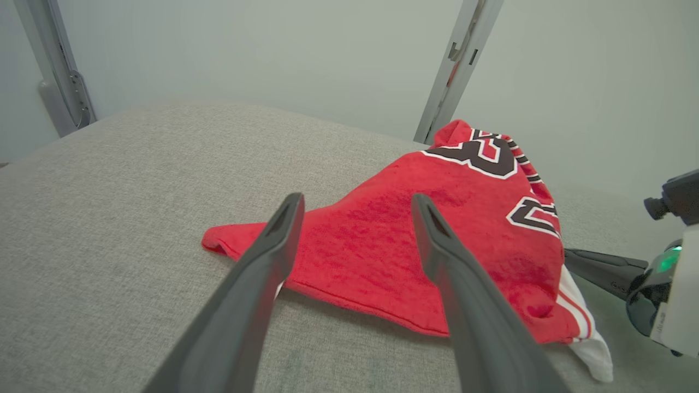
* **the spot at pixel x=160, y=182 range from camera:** 247 mm
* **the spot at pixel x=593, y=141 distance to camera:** 703 mm
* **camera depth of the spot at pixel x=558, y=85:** 634 mm
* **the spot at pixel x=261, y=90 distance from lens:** 709 mm
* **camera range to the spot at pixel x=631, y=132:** 678 mm
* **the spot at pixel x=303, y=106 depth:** 724 mm
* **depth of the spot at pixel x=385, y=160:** 356 mm
